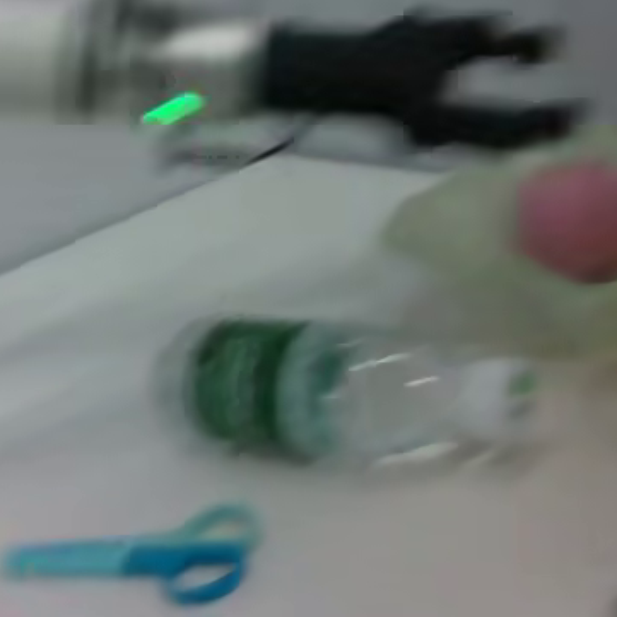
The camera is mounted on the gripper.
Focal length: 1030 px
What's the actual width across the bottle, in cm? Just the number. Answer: 6.3
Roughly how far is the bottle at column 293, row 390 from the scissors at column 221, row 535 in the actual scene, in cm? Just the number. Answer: 6.9
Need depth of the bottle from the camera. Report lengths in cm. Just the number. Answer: 45.5
